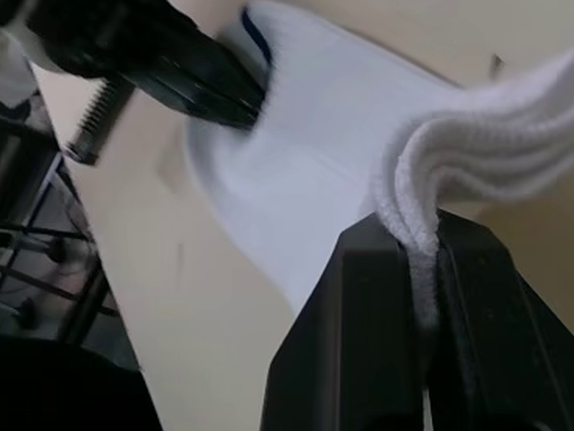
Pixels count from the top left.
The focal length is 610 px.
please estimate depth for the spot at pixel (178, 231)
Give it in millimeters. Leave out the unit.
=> 282
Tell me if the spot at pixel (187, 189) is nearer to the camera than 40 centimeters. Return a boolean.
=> true
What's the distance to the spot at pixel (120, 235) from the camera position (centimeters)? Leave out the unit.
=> 33.0
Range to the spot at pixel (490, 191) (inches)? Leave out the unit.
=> 4.0
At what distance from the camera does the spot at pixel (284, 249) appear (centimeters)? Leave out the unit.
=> 20.2
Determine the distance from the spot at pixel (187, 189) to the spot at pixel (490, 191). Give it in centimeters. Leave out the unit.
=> 20.2
